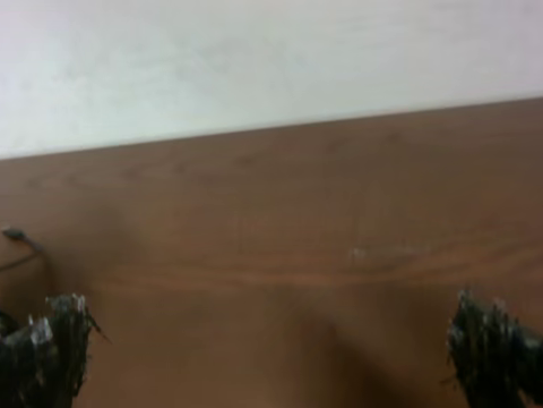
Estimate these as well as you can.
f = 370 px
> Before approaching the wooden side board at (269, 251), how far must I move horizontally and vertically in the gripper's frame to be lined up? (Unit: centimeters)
right by 0.9, down by 14.8
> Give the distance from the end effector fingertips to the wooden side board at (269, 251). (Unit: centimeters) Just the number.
31.4
